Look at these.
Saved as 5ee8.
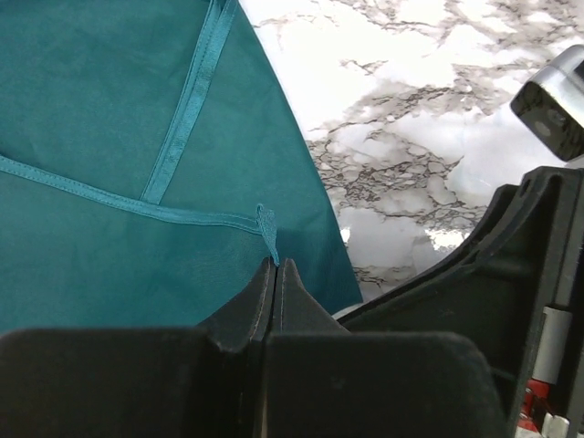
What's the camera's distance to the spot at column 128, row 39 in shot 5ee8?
Depth: 243 millimeters.
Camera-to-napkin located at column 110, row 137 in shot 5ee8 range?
238 millimeters from the camera.
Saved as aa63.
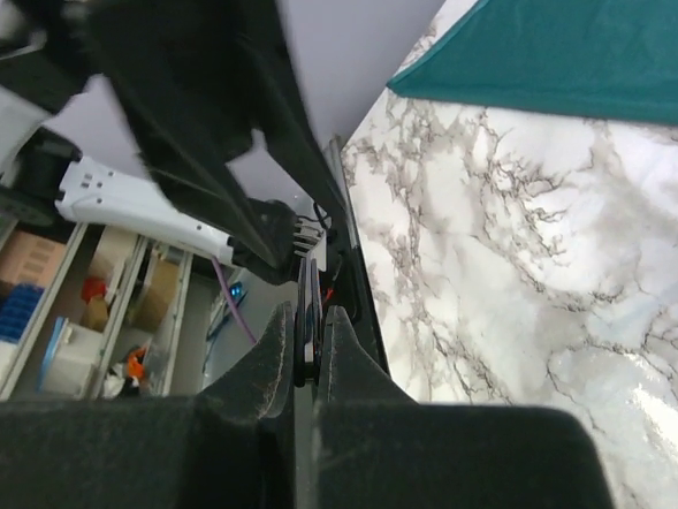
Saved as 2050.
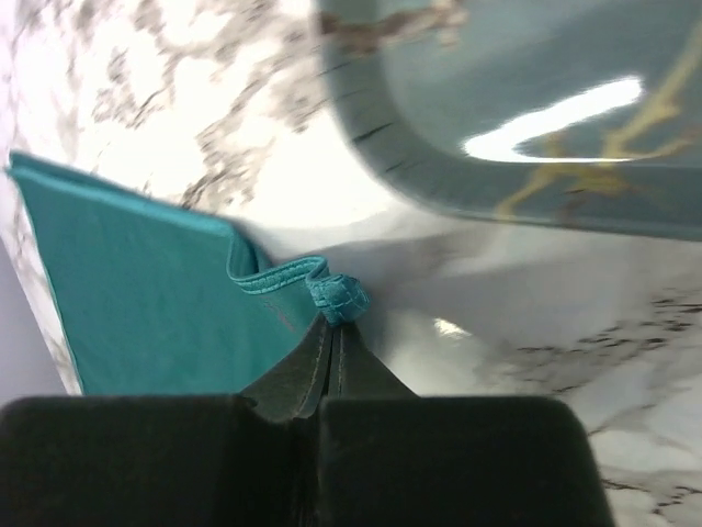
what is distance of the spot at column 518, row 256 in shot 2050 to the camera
122 millimeters or so.
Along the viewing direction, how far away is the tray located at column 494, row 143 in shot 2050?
It's roughly 112 millimeters from the lens.
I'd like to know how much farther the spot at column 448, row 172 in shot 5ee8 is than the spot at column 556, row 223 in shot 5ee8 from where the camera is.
About 138 millimeters further away.
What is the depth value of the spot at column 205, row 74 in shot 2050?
The depth is 186 millimeters.
